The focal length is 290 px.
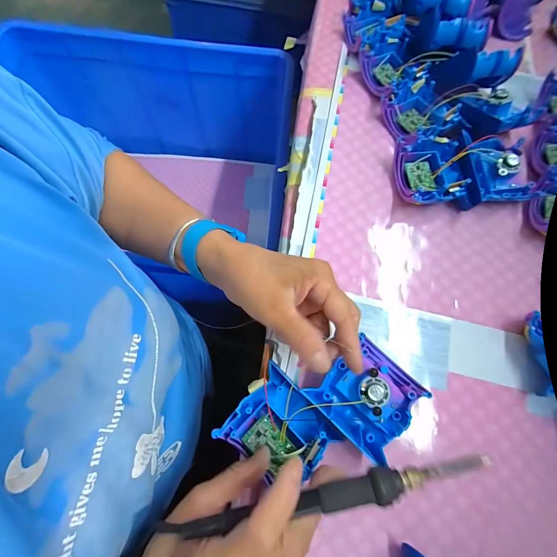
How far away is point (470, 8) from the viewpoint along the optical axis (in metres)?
0.382

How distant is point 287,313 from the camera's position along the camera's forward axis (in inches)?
8.59

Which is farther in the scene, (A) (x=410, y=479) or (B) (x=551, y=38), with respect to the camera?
(B) (x=551, y=38)

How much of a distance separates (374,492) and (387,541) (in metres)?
0.121

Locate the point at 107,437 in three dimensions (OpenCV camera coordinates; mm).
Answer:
(-120, 112, 205)

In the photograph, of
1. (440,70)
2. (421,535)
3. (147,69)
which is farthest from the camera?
(147,69)

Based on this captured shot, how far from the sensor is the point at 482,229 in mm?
348

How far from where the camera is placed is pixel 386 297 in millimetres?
318

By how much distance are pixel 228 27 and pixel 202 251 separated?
1363 mm

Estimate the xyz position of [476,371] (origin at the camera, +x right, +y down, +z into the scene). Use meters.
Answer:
(0.206, 0.097, 0.295)

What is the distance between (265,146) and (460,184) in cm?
59.7

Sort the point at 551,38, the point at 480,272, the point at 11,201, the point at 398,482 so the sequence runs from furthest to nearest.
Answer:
1. the point at 551,38
2. the point at 480,272
3. the point at 398,482
4. the point at 11,201

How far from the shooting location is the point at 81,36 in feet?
1.889

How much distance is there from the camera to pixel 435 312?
0.313 meters

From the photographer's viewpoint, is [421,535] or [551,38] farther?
[551,38]

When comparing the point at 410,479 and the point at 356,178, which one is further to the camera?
the point at 356,178

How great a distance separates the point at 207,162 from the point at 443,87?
0.636 m

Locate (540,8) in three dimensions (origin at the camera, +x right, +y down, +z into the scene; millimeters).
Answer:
(429, -441, 471)

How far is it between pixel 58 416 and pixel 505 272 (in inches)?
17.13

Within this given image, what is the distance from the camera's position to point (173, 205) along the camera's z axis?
0.298 meters

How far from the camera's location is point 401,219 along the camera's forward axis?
35.2 centimetres

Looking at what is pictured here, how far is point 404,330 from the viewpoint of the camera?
1.007 feet

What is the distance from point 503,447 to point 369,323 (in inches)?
6.68
